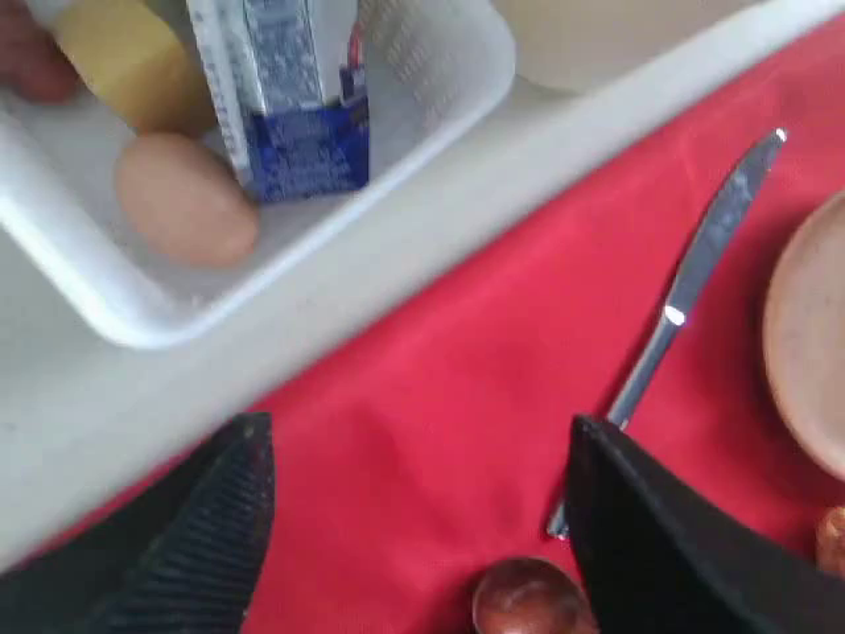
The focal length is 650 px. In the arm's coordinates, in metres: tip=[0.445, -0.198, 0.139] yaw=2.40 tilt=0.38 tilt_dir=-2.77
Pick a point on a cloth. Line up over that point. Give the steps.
Cloth: pixel (420, 441)
Going straight down, the gripper lands at: (362, 361)
Gap right in the image ≈ 0.025 m
Gap up in the image ≈ -0.034 m
Image right, in the arm's axes = (cos(yaw), sin(yaw)) = (cos(2.40), sin(2.40)) = (-0.737, 0.675)
Image up, in the arm's axes = (-sin(yaw), cos(yaw)) = (-0.675, -0.737)
Move = gap right * image right + gap up * image up = 0.025 * (-0.737, 0.675) + (-0.034) * (-0.675, -0.737) = (0.005, 0.042) m
Target = tip + move = (0.445, -0.198) + (0.005, 0.042) = (0.450, -0.156) m
Distance to move = sqrt(0.005^2 + 0.042^2) = 0.042 m
Lined up before moving (within 0.02 m)? 0.042 >= 0.02, so no
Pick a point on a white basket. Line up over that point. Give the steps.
White basket: pixel (441, 58)
Going straight down, the gripper lands at: (362, 361)
Gap right in the image ≈ 0.024 m
Gap up in the image ≈ 0.109 m
Image right, in the arm's axes = (cos(yaw), sin(yaw)) = (cos(2.40), sin(2.40)) = (-0.737, 0.675)
Image up, in the arm's axes = (-sin(yaw), cos(yaw)) = (-0.675, -0.737)
Move = gap right * image right + gap up * image up = 0.024 * (-0.737, 0.675) + 0.109 * (-0.675, -0.737) = (-0.091, -0.064) m
Target = tip + move = (0.445, -0.198) + (-0.091, -0.064) = (0.354, -0.262) m
Distance to move = sqrt((-0.091)^2 + (-0.064)^2) = 0.111 m
Lined up before moving (within 0.02 m)? 0.111 >= 0.02, so no
